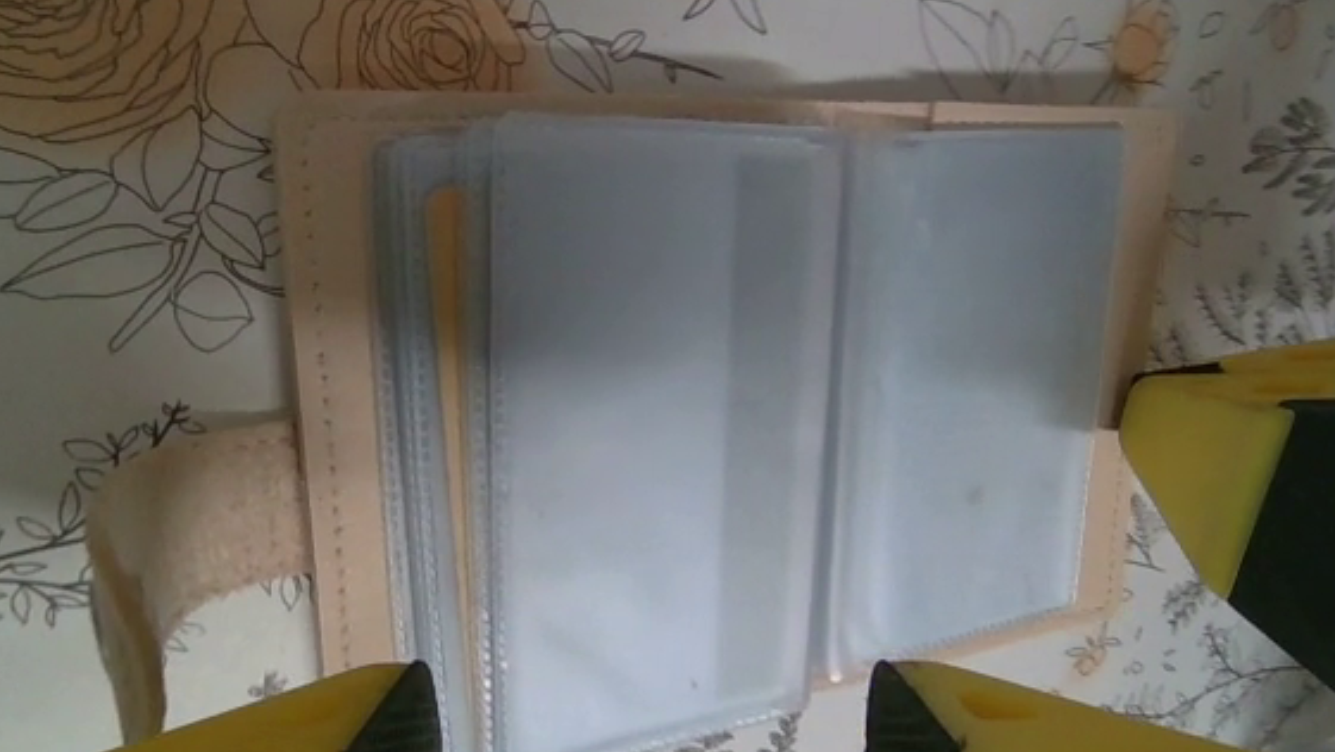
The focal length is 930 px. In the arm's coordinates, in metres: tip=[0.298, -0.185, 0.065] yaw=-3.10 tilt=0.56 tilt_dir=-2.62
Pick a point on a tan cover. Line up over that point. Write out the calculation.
Tan cover: at (148, 588)
Where the gripper would land: (499, 553)
Offset right in the picture ~ -0.045 m
Offset up in the picture ~ 0.003 m
Picture right, in the arm's axes = (cos(yaw), sin(yaw)) = (cos(-3.10), sin(-3.10)) = (-0.999, -0.042)
Picture up, in the arm's axes = (-sin(yaw), cos(yaw)) = (0.042, -0.999)
Move = offset right * picture right + offset up * picture up = -0.045 * (-0.999, -0.042) + 0.003 * (0.042, -0.999) = (0.045, -0.001) m
New position = tip + move = (0.298, -0.185) + (0.045, -0.001) = (0.343, -0.186) m
Length of the move = sqrt(0.045**2 + (-0.001)**2) = 0.045 m
Lined up to begin with (within 0.02 m)? 0.045 >= 0.02, so no
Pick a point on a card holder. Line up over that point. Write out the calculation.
Card holder: at (762, 386)
Where the gripper would land: (499, 553)
Offset right in the picture ~ 0.041 m
Offset up in the picture ~ 0.020 m
Picture right, in the arm's axes = (cos(yaw), sin(yaw)) = (cos(-3.10), sin(-3.10)) = (-0.999, -0.042)
Picture up, in the arm's axes = (-sin(yaw), cos(yaw)) = (0.042, -0.999)
Move = offset right * picture right + offset up * picture up = 0.041 * (-0.999, -0.042) + 0.020 * (0.042, -0.999) = (-0.040, -0.022) m
New position = tip + move = (0.298, -0.185) + (-0.040, -0.022) = (0.258, -0.207) m
Length of the move = sqrt((-0.040)**2 + (-0.022)**2) = 0.046 m
Lined up to begin with (within 0.02 m)? 0.046 >= 0.02, so no
